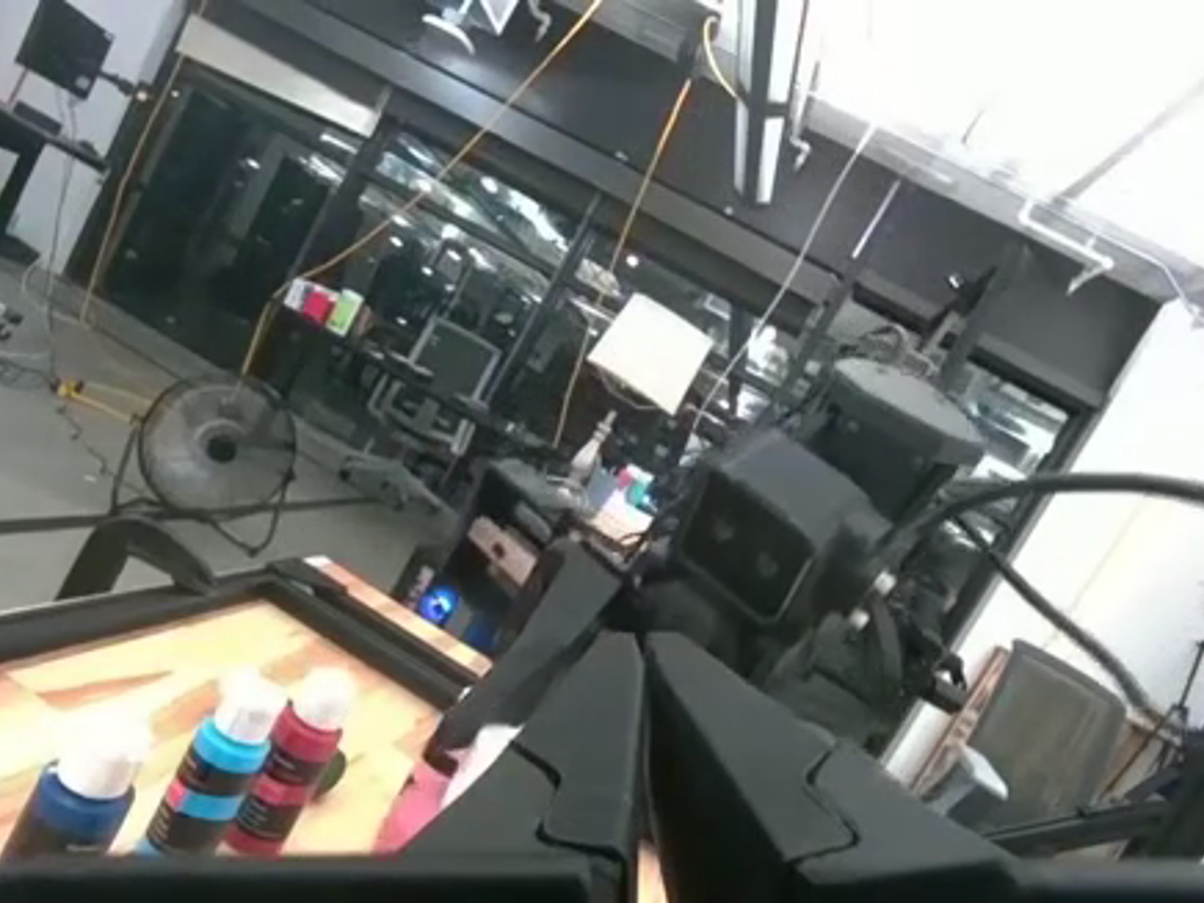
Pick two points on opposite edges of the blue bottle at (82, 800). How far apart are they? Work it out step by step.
True size ≈ 3.3 cm
Endpoints: (39, 779), (123, 820)
Apparent size = √((123 − 39)² + (820 − 779)²) = 93 px
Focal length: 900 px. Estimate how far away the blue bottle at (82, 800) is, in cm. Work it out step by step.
Distance = focal length × true size ÷ apparent size = 900 × 3.3 ÷ 93 = 31.9 cm
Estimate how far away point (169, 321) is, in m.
4.21
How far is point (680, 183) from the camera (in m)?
3.83
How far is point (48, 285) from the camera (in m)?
4.04
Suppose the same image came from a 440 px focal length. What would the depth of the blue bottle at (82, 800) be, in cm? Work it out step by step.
Distance = focal length × true size ÷ apparent size = 440 × 3.3 ÷ 93 = 15.6 cm
